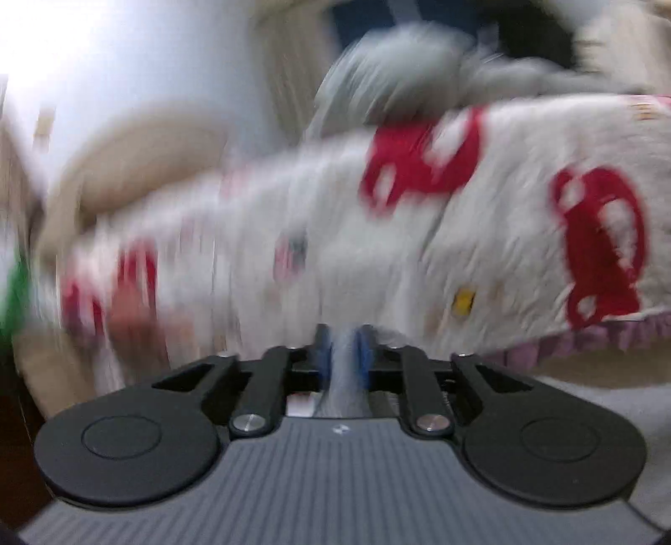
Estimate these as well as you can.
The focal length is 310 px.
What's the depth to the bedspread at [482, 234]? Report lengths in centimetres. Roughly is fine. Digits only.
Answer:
40
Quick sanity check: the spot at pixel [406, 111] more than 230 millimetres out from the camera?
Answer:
Yep.
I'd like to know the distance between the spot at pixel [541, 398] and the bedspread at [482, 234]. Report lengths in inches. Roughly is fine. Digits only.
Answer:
15
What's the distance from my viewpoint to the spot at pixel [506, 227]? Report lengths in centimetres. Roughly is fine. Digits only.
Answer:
39
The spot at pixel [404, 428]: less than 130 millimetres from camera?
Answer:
Yep.
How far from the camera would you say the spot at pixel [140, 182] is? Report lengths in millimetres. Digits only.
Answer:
760
